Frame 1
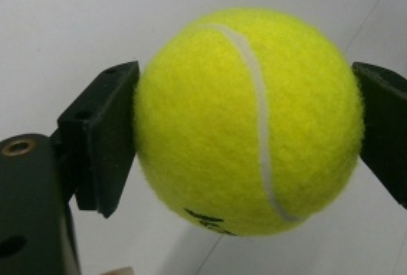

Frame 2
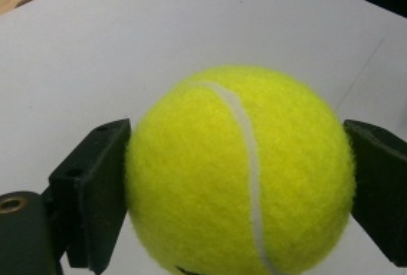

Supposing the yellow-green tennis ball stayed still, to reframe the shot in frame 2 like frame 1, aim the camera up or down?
down
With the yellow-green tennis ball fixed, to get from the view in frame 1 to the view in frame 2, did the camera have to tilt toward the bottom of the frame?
no
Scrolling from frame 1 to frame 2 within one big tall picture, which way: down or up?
up
